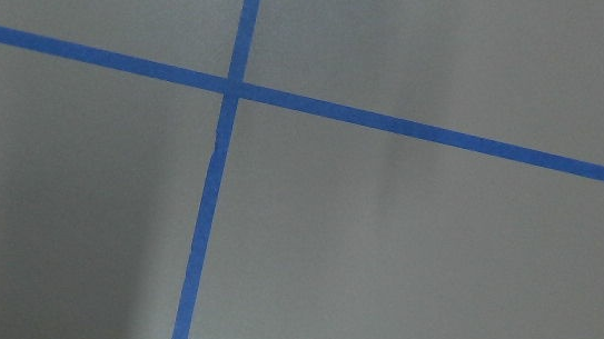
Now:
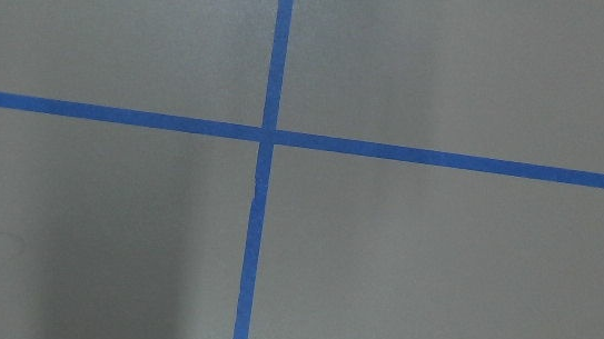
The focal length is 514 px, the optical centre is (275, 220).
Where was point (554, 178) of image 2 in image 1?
[527, 159]
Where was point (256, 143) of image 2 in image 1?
[220, 95]
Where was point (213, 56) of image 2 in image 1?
out of view
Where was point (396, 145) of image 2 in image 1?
[368, 110]
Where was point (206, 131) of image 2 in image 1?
[167, 77]
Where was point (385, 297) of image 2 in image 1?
[343, 268]
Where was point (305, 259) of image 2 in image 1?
[262, 222]
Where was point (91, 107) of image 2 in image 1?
[43, 39]
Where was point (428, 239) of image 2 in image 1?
[393, 212]
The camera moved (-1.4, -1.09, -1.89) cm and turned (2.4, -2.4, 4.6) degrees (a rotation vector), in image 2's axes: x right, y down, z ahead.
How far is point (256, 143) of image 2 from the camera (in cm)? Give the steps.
In image 1: (220, 95)
Lens distortion: small
Corrected for the turn = (220, 95) rotated by (-2.4, 2.4, -4.6) degrees = (233, 122)
Parallax in x = 233 − 256 = -23 px
Pixels from centre = 233 − 275 = -42 px
Depth = (focal length × move right − pixels from centre × move ahead) ÷ parallax = (514 × (-1.4) − (-42) × (-1.89)) ÷ (-23) = (-719.6 − 79.38) ÷ (-23) = -798.98 ÷ (-23) = 34.7 cm
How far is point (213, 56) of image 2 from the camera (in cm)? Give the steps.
In image 1: out of view, so can't triangulate
Depth by eye ≈ 35.2 cm
